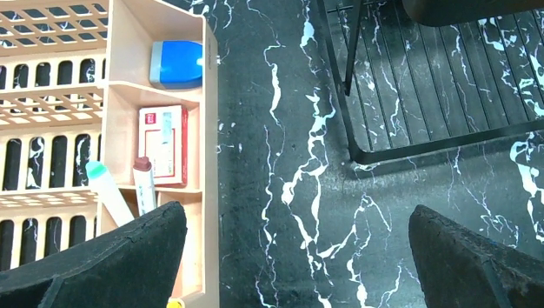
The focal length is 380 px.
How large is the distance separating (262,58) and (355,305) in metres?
0.25

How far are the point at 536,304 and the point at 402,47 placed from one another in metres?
0.34

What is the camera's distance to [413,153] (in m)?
0.29

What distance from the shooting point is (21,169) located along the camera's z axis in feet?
1.26

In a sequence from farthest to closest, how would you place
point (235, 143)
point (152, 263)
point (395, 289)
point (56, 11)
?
point (56, 11), point (235, 143), point (395, 289), point (152, 263)

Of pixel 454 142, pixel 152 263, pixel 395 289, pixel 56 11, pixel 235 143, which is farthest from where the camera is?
pixel 56 11

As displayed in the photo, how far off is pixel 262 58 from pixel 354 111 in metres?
0.11

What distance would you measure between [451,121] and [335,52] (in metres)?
0.13

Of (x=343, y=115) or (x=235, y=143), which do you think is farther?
(x=235, y=143)

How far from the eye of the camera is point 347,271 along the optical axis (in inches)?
12.80

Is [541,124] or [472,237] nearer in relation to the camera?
[472,237]

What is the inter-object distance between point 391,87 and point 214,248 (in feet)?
0.73

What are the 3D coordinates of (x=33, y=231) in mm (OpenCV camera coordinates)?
(-226, 74, 372)

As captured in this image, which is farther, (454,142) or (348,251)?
(348,251)

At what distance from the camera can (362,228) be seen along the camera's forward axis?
1.088ft

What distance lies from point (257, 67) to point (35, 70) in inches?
9.08

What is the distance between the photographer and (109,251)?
3.76 inches

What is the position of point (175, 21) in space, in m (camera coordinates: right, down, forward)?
(-0.087, -0.121, 0.355)

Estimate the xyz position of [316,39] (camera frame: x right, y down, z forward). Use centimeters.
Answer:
(4.6, -11.5, 37.9)

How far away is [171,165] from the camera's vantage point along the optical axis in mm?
324

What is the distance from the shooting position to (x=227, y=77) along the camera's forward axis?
0.38 m

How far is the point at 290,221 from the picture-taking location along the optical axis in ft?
1.12

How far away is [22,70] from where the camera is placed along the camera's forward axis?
0.41m
